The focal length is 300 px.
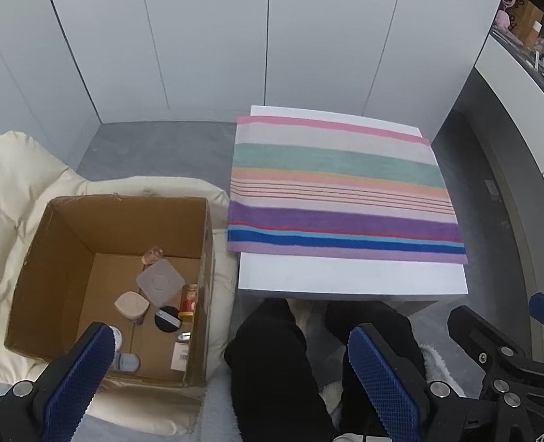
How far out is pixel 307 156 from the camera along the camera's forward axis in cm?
72.8

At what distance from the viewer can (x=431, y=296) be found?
1.920 feet

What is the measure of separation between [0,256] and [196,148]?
1.014 meters

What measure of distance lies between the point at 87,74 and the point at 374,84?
4.331 feet

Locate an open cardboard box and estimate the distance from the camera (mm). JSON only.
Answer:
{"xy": [54, 284], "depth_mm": 428}

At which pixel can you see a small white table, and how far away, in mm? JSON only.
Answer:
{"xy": [349, 275], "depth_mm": 581}

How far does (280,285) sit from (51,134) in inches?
45.60

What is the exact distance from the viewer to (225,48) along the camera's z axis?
3.455 ft

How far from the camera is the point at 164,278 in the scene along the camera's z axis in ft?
1.783

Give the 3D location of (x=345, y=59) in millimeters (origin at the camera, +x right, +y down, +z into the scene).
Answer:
(320, -661, 1067)

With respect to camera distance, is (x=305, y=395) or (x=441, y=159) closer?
(x=305, y=395)

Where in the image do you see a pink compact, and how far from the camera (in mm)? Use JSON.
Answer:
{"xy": [132, 305], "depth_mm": 507}

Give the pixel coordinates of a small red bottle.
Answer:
[189,300]

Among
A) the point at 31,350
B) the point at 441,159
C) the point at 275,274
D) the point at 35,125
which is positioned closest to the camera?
the point at 31,350

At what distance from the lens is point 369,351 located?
9.4 cm

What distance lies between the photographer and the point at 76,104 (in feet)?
3.669

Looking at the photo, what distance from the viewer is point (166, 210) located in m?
0.452

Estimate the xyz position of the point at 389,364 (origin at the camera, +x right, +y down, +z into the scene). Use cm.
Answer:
(4.0, 4.5, 8.3)

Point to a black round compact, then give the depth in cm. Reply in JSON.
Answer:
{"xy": [167, 318], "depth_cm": 51.4}

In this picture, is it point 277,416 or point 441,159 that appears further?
point 441,159

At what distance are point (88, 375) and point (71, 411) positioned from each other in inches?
0.63

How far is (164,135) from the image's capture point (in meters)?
1.345

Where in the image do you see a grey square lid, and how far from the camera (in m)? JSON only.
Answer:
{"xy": [160, 280], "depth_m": 0.540}
